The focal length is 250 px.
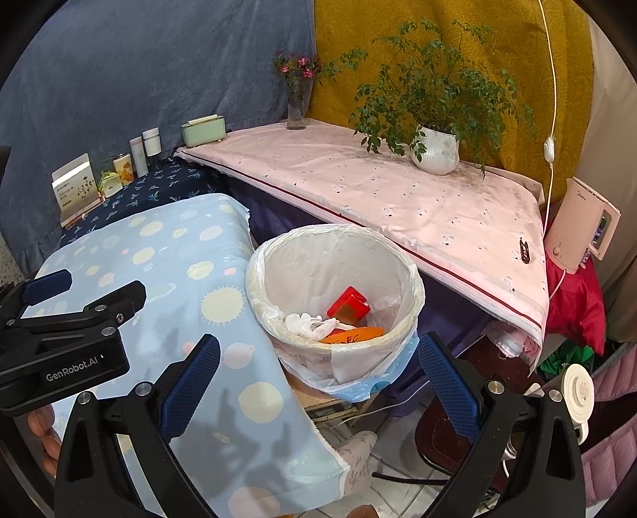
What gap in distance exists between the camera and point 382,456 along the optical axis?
0.700 metres

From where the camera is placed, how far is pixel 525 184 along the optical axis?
0.612m

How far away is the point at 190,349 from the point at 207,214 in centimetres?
34.0

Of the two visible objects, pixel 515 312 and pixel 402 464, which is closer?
pixel 515 312

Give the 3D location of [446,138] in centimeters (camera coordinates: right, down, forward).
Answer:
(35.6, -36.6, 56.4)

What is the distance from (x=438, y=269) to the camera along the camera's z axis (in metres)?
0.353

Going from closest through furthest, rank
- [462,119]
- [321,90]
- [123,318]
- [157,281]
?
[123,318], [157,281], [462,119], [321,90]

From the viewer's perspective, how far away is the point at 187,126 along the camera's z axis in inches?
31.52

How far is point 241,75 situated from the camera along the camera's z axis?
89.9cm

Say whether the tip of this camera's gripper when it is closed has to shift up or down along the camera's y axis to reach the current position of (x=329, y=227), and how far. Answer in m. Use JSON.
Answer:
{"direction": "up", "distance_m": 0.107}

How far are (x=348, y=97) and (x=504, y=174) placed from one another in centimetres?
77.6

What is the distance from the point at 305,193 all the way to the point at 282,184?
7.2 centimetres

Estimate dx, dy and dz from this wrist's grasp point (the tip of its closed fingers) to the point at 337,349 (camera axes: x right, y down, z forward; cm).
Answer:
(1.7, 5.1, 12.6)

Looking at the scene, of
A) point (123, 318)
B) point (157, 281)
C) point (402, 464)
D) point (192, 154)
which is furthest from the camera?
point (192, 154)

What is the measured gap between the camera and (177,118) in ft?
2.806

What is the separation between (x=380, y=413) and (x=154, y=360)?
2.872ft

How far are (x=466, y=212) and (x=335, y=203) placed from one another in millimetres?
301

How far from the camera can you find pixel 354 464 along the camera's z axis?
9.76 inches

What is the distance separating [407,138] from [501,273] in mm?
521

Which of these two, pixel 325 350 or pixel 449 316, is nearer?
pixel 325 350

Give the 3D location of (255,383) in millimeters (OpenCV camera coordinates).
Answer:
(-70, 124, 237)

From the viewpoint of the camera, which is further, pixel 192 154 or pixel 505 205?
pixel 192 154

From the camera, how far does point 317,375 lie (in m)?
0.305

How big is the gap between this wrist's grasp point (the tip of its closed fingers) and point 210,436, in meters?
0.182

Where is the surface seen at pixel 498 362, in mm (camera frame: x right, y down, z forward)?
(475, 254, 496)

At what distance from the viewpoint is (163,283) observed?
34.0 centimetres

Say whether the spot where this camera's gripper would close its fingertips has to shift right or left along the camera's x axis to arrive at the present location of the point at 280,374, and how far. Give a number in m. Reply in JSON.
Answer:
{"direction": "left", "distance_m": 0.046}
